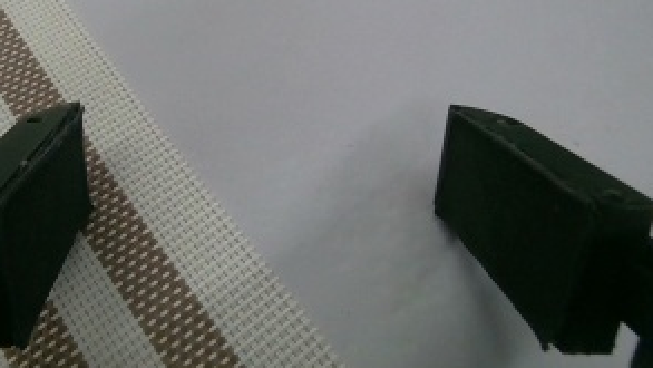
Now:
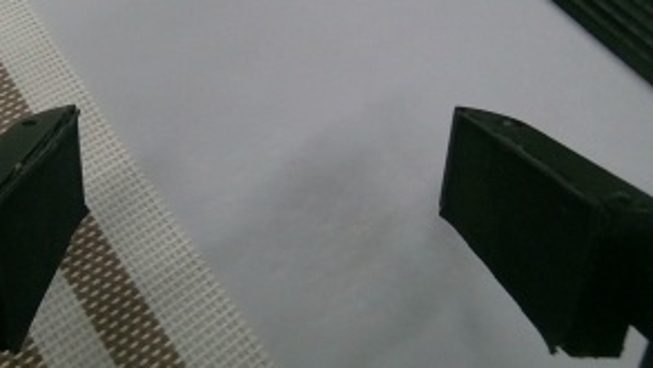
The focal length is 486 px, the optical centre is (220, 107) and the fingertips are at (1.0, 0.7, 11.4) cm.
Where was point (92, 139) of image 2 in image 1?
[131, 130]
